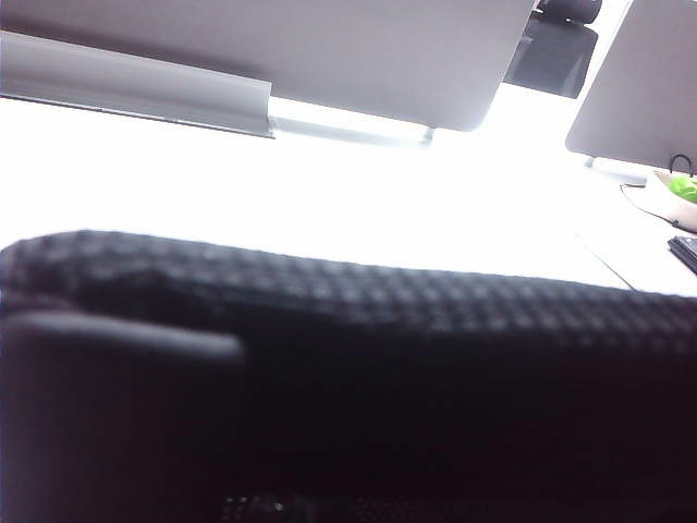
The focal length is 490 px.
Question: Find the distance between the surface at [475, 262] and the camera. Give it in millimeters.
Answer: 588

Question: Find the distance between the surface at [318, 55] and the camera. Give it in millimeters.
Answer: 834

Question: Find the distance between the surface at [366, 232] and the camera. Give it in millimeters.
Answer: 581

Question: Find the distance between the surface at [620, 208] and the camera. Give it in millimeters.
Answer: 911

